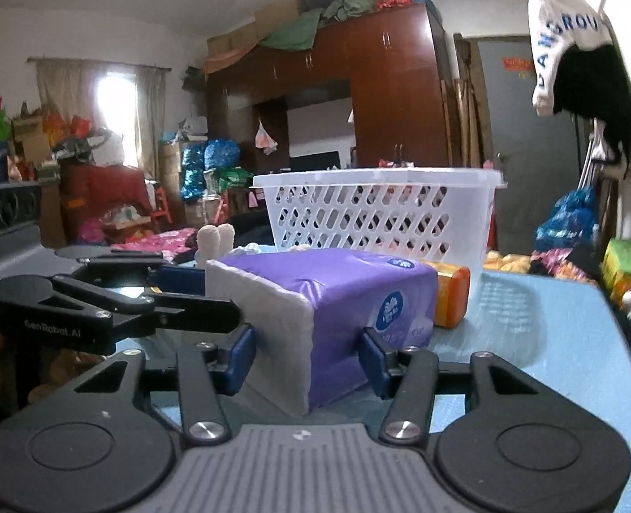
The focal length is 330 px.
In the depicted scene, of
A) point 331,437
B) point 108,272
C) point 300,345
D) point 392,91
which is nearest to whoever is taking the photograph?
point 331,437

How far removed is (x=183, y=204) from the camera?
137.65 inches

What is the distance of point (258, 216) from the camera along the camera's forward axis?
67.01 inches

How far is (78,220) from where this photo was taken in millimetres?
2480

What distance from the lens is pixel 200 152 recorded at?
11.017ft

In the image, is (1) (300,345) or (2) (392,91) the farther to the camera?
(2) (392,91)

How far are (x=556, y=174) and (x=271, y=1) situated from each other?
137.48 inches

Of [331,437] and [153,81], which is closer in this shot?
[331,437]

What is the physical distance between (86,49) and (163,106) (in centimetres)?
128.6

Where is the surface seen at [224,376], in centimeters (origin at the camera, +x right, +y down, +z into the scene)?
(-2.9, 3.8, 9.8)

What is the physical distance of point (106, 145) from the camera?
8.736ft

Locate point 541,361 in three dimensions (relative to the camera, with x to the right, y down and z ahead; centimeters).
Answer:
(16.4, 7.6, 19.4)

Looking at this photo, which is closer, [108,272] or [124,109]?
[108,272]

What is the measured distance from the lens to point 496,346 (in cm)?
22.6

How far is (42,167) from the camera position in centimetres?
211.2

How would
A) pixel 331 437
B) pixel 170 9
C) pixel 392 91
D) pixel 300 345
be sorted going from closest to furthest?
pixel 331 437 → pixel 300 345 → pixel 392 91 → pixel 170 9

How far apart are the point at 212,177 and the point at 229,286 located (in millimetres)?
3332

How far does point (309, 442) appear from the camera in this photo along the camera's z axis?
0.055 metres

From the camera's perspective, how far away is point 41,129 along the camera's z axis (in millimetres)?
2113

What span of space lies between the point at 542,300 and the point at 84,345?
388 mm

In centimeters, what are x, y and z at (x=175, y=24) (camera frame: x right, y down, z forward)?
(-178.0, -299.0, 327.0)

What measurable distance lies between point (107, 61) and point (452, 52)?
3667 millimetres

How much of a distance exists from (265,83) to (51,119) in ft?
7.338
